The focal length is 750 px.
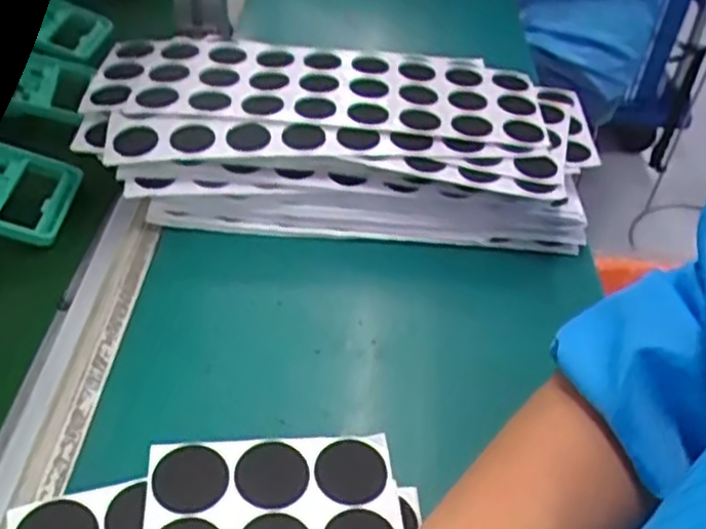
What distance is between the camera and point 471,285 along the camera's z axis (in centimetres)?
49.7

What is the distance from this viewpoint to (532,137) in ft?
1.762

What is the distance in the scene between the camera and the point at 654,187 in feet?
5.956

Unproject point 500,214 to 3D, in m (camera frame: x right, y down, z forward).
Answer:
(0.101, -0.034, 0.513)

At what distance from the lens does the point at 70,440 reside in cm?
38.5

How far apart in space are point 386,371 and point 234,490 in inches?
4.94

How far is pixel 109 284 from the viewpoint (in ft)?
1.552

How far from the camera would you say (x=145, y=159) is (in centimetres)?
49.1

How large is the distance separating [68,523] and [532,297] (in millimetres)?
323

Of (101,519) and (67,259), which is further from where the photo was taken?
(67,259)

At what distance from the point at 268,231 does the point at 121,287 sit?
0.351 ft

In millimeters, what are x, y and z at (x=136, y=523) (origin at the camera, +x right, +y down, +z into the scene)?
(-96, 115, 332)

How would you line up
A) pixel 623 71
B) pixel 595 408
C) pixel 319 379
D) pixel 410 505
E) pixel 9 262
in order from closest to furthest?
pixel 595 408 < pixel 410 505 < pixel 319 379 < pixel 9 262 < pixel 623 71

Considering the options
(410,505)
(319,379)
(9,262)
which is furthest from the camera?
(9,262)

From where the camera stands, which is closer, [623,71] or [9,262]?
[9,262]

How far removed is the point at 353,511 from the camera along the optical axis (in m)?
0.345

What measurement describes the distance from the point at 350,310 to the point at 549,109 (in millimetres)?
249

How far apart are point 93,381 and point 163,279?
0.298 ft

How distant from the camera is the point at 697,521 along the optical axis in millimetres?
207

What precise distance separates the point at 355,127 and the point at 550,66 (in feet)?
2.612

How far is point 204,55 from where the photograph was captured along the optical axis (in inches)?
23.11

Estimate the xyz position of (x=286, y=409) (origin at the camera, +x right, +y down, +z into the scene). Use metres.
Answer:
(-0.036, 0.079, 0.408)
